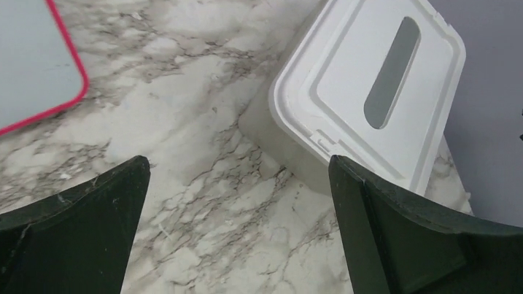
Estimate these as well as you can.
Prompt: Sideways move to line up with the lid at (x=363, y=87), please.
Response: Around 4.8 inches to the right.

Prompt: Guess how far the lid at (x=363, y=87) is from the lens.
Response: About 13.0 inches from the camera.

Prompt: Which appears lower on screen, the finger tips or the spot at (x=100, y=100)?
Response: In the image, the finger tips appear lower than the spot at (x=100, y=100).

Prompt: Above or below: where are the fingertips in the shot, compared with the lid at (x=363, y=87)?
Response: In the shot, the fingertips are below the lid at (x=363, y=87).

